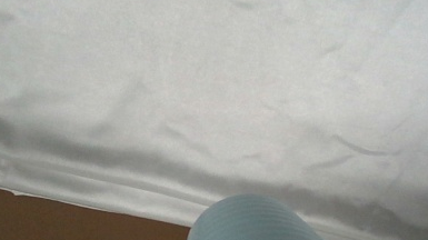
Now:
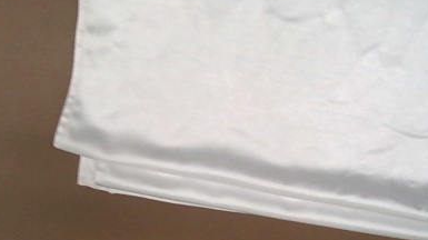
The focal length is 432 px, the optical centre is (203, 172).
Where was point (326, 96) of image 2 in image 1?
[276, 99]
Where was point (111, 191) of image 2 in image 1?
[16, 193]
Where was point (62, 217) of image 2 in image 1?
out of view
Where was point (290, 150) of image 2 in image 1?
[231, 158]
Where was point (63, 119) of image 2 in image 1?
out of view
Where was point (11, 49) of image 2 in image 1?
out of view
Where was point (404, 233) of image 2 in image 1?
out of view
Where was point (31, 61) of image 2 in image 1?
out of view
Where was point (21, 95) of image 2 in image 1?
out of view
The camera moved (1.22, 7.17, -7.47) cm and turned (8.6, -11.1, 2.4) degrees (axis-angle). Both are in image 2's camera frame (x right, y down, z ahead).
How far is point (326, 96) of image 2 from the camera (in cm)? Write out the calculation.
Same point in image 1: (276, 99)
Lens distortion: small
Without the rotation = (276, 99) rotated by (-8.6, 11.1, -2.4) degrees = (363, 158)
Shift in y = 158 - 96 = 62 px
Pixels from centre = 158 - 172 = -14 px
Depth = (focal length * move down - pixels from centre * move ahead) / shift = (432 * 7.17 - (-14) * (-7.47)) / 62 = (3097.44 - 104.58) / 62 = 2992.86 / 62 = 48.3 cm
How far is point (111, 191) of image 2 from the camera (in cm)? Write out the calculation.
Same point in image 1: (16, 193)
Lens distortion: small
Without the rotation = (16, 193) rotated by (-8.6, 11.1, -2.4) degrees = (109, 262)
Shift in y = 262 - 191 = 71 px
Pixels from centre = 262 - 172 = 90 px
Depth = (focal length * move down - pixels from centre * move ahead) / shift = (432 * 7.17 - 90 * (-7.47)) / 71 = (3097.44 - (-672.3)) / 71 = 3769.74 / 71 = 53.1 cm
